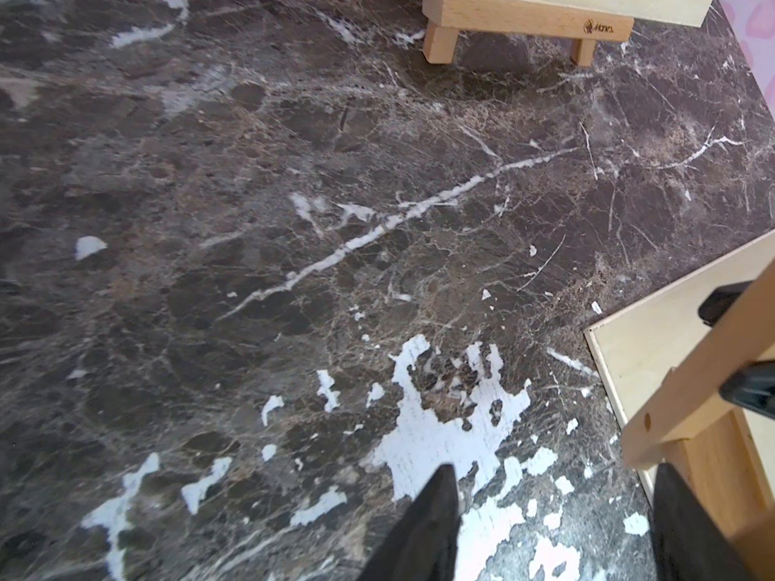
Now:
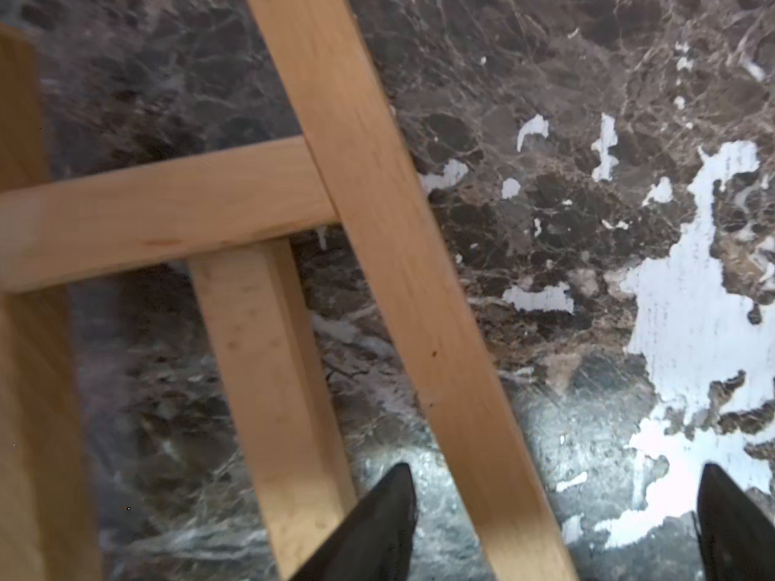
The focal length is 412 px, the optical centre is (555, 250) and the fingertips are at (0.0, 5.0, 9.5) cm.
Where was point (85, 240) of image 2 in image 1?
out of view
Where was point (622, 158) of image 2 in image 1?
[341, 389]
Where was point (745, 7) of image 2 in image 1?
[383, 268]
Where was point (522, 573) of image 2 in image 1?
out of view
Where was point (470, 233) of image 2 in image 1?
[248, 498]
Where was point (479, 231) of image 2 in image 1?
[255, 493]
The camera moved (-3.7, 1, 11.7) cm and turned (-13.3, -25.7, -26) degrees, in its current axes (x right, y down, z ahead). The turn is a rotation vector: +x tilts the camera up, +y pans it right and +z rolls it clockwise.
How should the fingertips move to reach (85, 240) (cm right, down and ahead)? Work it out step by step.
Same point in image 1: out of view, so can't triangulate
Depth ≈ 8.6 cm
Right of the camera = (x − centre x) × depth / focal length = (85 − 555) × 8.6 / 412 = -9.8 cm
Down from the camera = (y − centre y) × depth / focal length = (240 − 250) × 8.6 / 412 = -0.2 cm
From the fingertips = (right, down, depth) − fingertips = (-9.8, -0.2, 8.6) − (0.0, 5.0, 9.5) = (-9.8, -5.2, -0.9) cm
Would the fingertips close on that exact spot? no
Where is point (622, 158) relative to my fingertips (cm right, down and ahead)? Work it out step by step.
Same point in image 1: (341, 389)
Lens distortion: small
With the camera's turn undone = (341, 389) rotated by (13.3, 25.7, 26) degrees = (528, 227)
Shift in x = 528 − 622 = -94 px
Pixels from centre = 528 − 555 = -27 px
Depth = (focal length × move right − pixels from centre × move ahead) / shift = (412 × (-3.7) − (-27) × 11.7) / (-94) = (-1524.4 − (-315.9)) / (-94) = -1208.5 / (-94) = 12.9 cm
Right of the camera ≈ 2.1 cm
Down from the camera ≈ -2.7 cm
From the fingertips = (right, down, depth) − fingertips = (2.1, -2.7, 12.9) − (0.0, 5.0, 9.5) = (2.1, -7.7, 3.4) cm
Would the fingertips close on that exact spot? no
